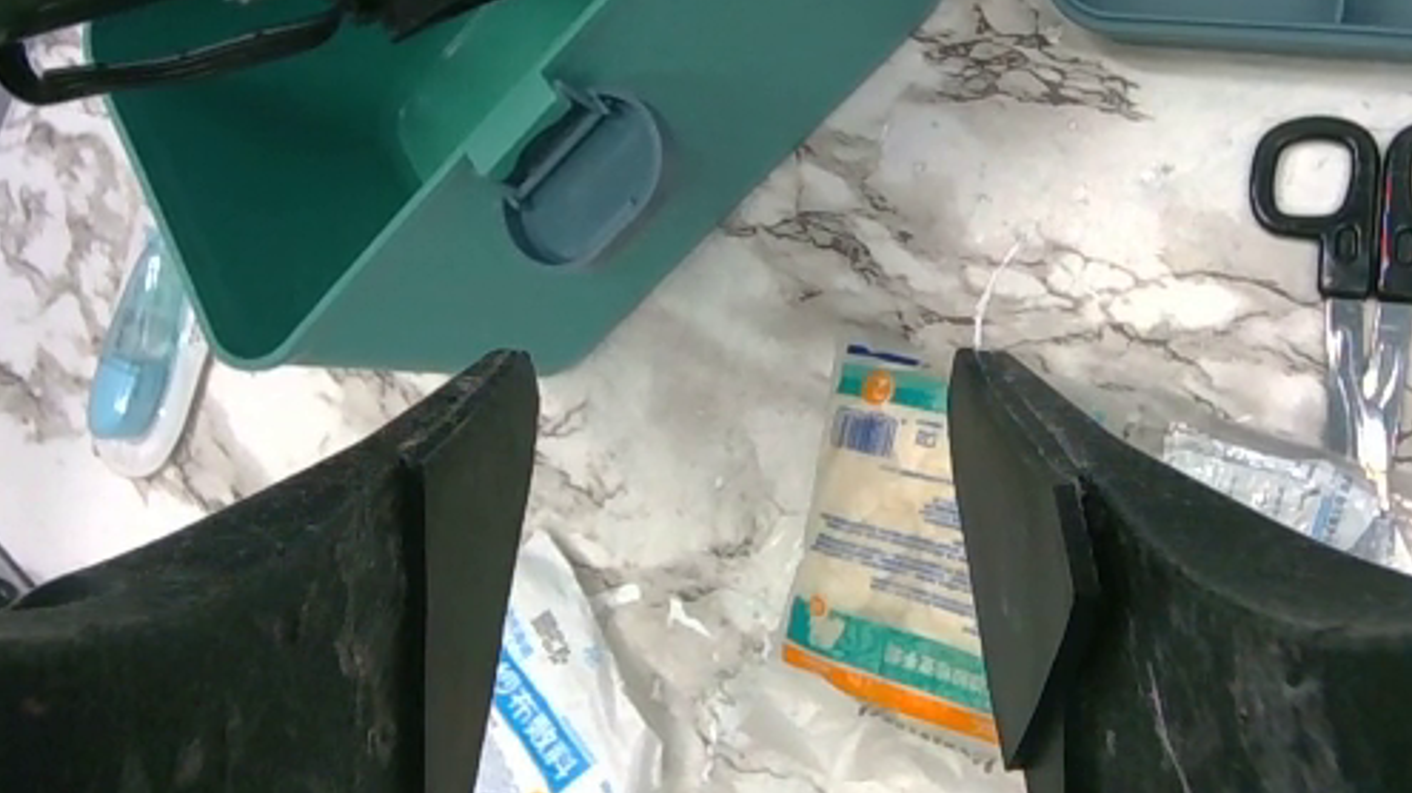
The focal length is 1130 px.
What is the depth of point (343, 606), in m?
0.082
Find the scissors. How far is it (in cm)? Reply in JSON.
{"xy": [1382, 229], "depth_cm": 28.3}
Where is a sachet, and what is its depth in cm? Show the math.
Position in the image: (894, 543)
Edges: (842, 350), (892, 712)
Size in the image = sqrt((892 - 842)**2 + (712 - 350)**2) = 365 px
Actual size ~ 10.0 cm
Depth = focal length * actual size / size in the image = 1130 * 10.0 / 365 = 31.0 cm
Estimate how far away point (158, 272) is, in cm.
48.7
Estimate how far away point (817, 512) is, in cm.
32.1
